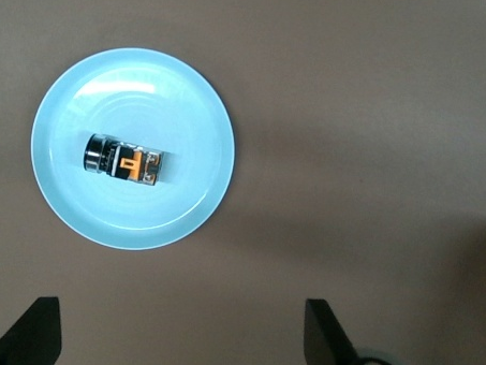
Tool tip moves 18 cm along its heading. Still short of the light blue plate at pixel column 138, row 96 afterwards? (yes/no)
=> yes
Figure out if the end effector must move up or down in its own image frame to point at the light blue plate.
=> up
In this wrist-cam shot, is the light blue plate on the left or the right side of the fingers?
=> left
